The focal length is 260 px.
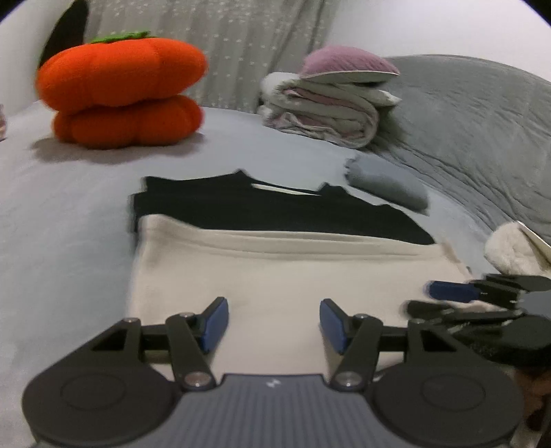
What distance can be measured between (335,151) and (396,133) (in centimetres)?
42.4

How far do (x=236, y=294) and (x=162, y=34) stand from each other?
8.455ft

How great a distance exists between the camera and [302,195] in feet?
1.17

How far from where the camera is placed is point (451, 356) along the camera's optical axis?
6.0cm

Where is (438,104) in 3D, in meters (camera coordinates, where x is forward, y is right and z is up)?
(0.816, 0.707, 0.593)

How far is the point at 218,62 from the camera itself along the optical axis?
6.267ft

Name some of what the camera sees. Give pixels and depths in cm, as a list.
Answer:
- folded shirt (276, 276): 19.8 cm
- bed (69, 224): 19.2 cm

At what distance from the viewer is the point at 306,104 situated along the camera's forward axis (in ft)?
3.17

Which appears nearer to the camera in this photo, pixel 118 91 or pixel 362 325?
pixel 362 325

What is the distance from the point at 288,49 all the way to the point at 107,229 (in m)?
2.59

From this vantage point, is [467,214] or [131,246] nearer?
[131,246]

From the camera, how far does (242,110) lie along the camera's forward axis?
222.4 centimetres

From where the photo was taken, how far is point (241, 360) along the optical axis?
0.430ft

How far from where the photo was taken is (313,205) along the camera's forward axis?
333mm

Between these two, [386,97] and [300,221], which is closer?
[300,221]

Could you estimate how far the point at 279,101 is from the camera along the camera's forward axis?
945mm

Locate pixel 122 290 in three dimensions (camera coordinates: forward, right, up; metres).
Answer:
(0.155, -0.104, -0.032)

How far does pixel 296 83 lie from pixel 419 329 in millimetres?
1069
